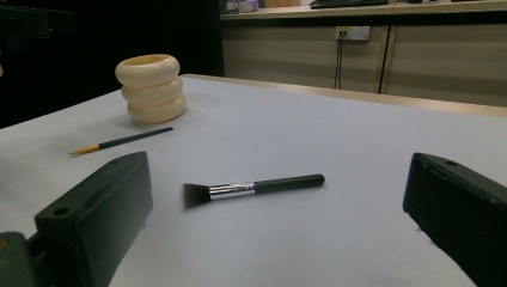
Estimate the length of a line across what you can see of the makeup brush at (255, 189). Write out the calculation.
True size ≈ 14.4 cm
Edge pixels: (183, 195), (321, 185)
Size in pixels = √((321 − 183)² + (195 − 185)²) = 138 px
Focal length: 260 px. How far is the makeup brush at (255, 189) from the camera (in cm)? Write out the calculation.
Depth = focal length × true size ÷ size in pixels = 260 × 14.4 ÷ 138 = 27.1 cm
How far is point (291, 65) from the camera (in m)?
1.63
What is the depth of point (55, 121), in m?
0.49
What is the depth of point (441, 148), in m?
0.32
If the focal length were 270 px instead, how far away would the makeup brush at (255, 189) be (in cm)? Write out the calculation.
Depth = focal length × true size ÷ size in pixels = 270 × 14.4 ÷ 138 = 28.2 cm
